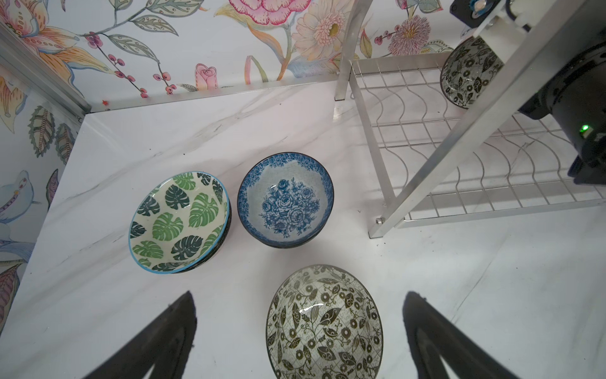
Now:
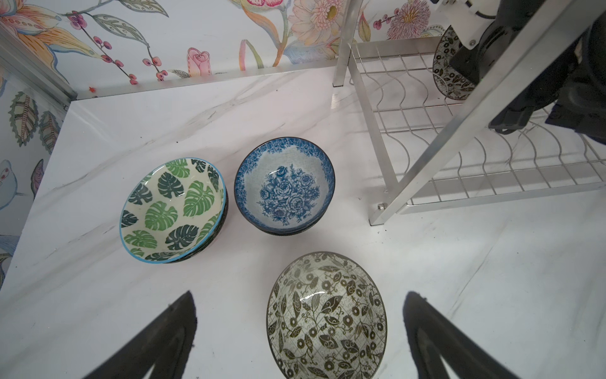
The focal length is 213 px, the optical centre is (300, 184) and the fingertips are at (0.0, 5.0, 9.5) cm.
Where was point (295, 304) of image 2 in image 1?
[294, 315]
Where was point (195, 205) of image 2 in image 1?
[200, 216]
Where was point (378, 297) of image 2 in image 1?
[375, 311]
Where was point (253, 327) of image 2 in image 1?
[253, 338]
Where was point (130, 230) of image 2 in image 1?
[139, 240]
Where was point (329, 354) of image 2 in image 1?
[327, 365]
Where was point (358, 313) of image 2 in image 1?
[356, 326]
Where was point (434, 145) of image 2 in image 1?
[433, 159]
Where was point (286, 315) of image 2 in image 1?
[285, 327]
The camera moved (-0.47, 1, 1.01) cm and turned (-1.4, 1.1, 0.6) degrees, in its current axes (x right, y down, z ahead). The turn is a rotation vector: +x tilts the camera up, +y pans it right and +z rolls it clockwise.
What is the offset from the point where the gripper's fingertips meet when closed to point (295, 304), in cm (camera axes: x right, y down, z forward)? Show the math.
Match in image 1: (294, 315)
Lens distortion: small
Corrected for the turn = (294, 315) rotated by (1.4, -1.1, -0.6) degrees = (291, 308)
Shift in x = 291 - 295 = -4 px, too small to triangulate
Depth by eye ≈ 23.5 cm
Right of the camera ≈ -0.6 cm
Down from the camera ≈ 12.4 cm
Offset = (right, down, depth) - fingertips = (-0.6, 12.4, 23.5) - (0.0, 5.0, 9.5) = (-0.6, 7.4, 14.0) cm
Between the fingers? no
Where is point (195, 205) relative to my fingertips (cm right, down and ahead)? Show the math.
Match in image 1: (200, 216)
Lens distortion: small
Corrected for the turn = (200, 216) rotated by (1.4, -1.1, -0.6) degrees = (196, 212)
Shift in y = 212 - 205 = 7 px, too small to triangulate
Depth by eye ≈ 28.7 cm
Right of the camera ≈ -14.1 cm
Down from the camera ≈ 2.6 cm
Offset = (right, down, depth) - fingertips = (-14.1, 2.6, 28.7) - (0.0, 5.0, 9.5) = (-14.1, -2.4, 19.2) cm
Between the fingers? no
